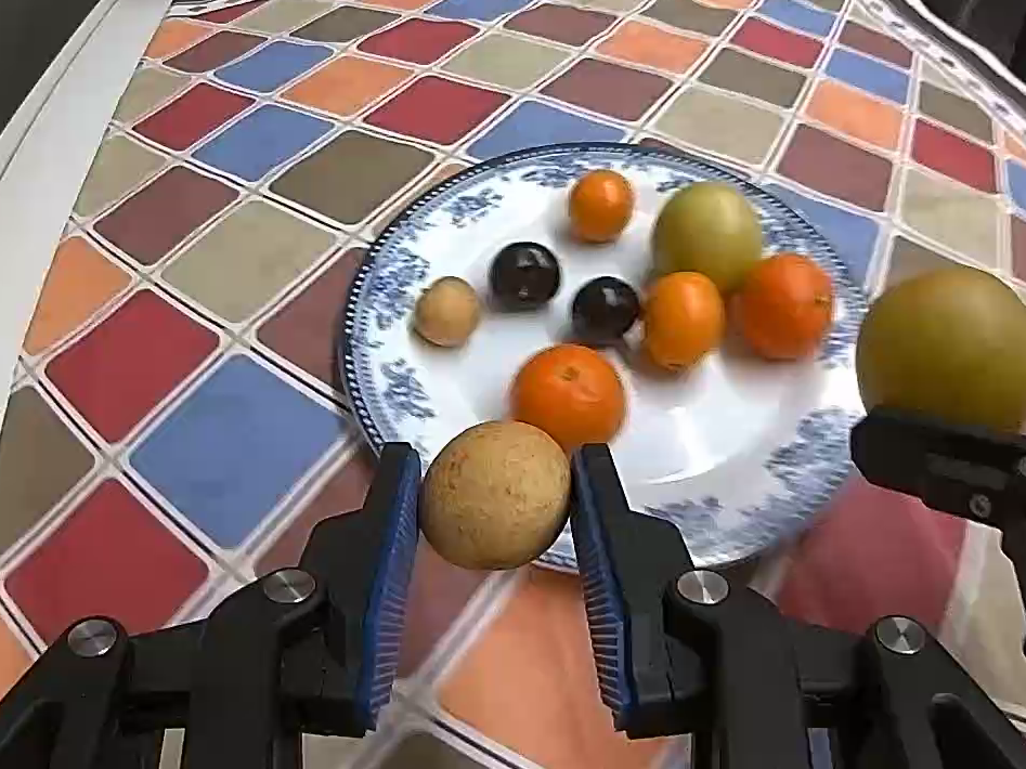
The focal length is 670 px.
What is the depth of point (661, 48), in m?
0.442
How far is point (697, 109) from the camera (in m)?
0.383
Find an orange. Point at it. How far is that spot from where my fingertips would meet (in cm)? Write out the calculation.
Where the fingertips would meet: at (493, 468), depth ≈ 13.1 cm
Orange: at (565, 391), depth ≈ 20.6 cm
Ahead = object depth − fingertip depth = 20.6 − 13.1 = 7.5 cm
Right of the fingertips ≈ 2.2 cm
Down from the fingertips ≈ -0.5 cm
Straight-line distance = √(ahead² + right² + down²) = √(7.5² + 2.2² + (-0.5)²) = 7.8 cm
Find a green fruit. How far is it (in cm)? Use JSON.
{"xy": [949, 342], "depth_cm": 11.7}
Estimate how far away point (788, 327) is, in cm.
23.0
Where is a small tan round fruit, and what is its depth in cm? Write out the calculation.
Location: (492, 508)
Edges: (420, 494), (568, 494)
Span in the image = 568 − 420 = 148 px
Physical span ≈ 2.6 cm
Distance from the camera = focal length × physical span ÷ span in the image = 670 × 2.6 ÷ 148 = 11.8 cm
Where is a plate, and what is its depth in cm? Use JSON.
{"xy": [739, 445], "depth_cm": 22.3}
